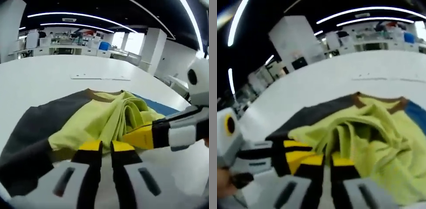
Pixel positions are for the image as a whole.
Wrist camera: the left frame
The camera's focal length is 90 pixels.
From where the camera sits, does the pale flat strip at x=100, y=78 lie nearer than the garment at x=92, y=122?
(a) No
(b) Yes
a
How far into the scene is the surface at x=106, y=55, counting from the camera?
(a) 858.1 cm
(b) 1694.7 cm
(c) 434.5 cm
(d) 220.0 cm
d
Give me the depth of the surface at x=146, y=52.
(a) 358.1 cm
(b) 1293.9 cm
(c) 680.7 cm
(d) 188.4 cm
a
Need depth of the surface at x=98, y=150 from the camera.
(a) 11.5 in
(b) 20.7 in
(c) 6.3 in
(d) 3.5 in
d
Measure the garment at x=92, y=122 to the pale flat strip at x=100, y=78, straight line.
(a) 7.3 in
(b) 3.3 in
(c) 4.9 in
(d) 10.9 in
d
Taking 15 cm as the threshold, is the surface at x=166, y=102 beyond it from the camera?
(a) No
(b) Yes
b
